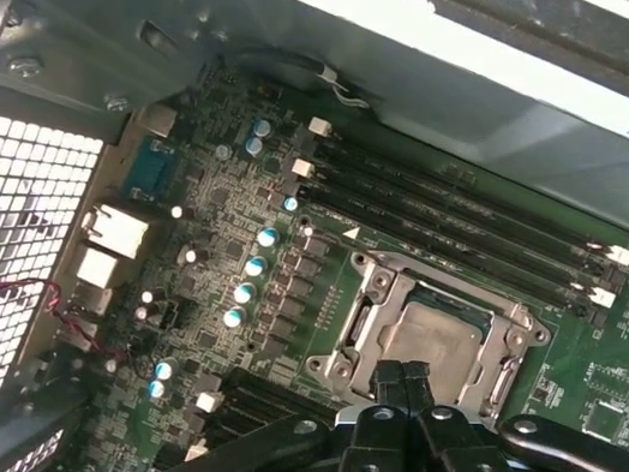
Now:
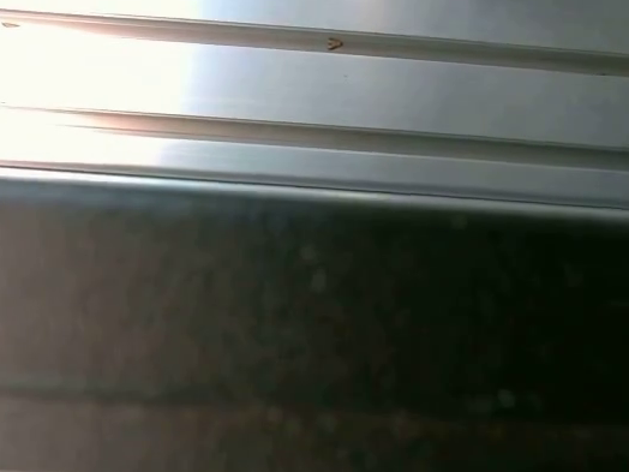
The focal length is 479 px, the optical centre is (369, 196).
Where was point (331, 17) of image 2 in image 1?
hidden
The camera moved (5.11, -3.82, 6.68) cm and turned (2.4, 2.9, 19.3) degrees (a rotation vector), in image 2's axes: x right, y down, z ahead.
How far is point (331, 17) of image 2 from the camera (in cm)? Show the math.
Same point in image 1: hidden, so can't triangulate
Depth by eye ≈ 19.7 cm
